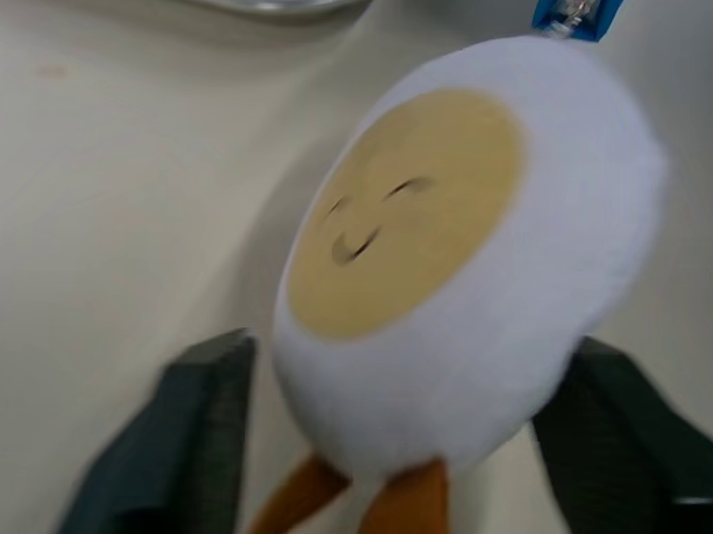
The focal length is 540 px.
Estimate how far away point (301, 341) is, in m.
0.098
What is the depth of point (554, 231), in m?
0.079
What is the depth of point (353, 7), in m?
0.199
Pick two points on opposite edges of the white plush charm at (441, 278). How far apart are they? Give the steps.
True size ≈ 8.6 cm
Edges: (318, 452), (595, 63)
Size in pixels = √((595 - 318)² + (452 - 63)²) = 478 px
